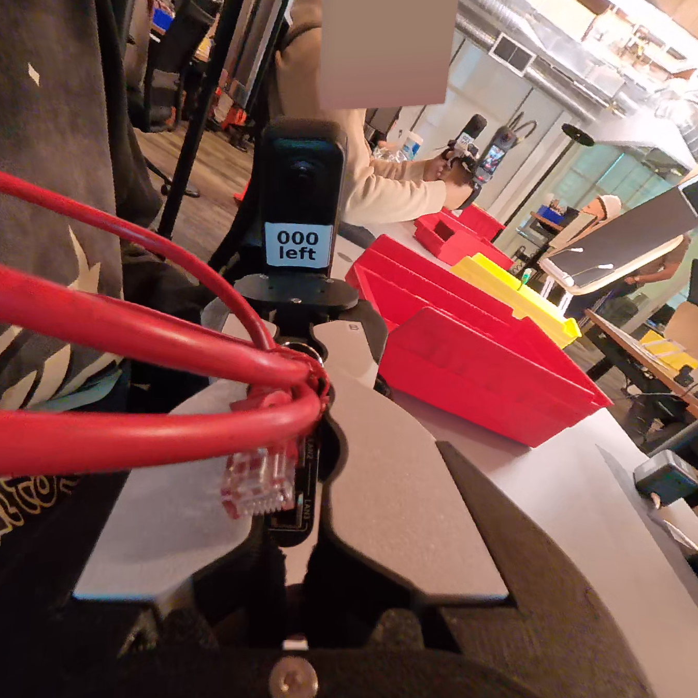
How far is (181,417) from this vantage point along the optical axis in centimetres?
5.2

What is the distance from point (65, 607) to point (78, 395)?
21.0 cm

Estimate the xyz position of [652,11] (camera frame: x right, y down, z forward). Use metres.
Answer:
(2.366, -2.638, 4.066)

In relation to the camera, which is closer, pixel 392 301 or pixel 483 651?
pixel 483 651

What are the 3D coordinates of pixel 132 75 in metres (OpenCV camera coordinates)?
(-1.131, -1.392, 2.201)

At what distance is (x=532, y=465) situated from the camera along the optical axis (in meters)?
0.537

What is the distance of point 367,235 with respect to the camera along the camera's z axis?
1038mm

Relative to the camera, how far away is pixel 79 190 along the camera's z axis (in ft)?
0.685

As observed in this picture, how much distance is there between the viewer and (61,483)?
0.194 m

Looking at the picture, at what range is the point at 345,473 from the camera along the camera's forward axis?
0.084 m

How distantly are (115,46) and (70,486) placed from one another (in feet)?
0.949

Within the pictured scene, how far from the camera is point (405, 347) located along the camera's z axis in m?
0.448

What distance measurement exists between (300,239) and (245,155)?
190.58 inches

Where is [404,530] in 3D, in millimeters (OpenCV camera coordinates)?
(10, 32, 72)

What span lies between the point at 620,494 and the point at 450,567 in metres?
0.681

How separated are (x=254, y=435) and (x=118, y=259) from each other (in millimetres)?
237

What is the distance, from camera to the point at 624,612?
0.390 meters

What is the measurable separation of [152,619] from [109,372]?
0.223 m

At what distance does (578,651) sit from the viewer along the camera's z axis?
5.7cm
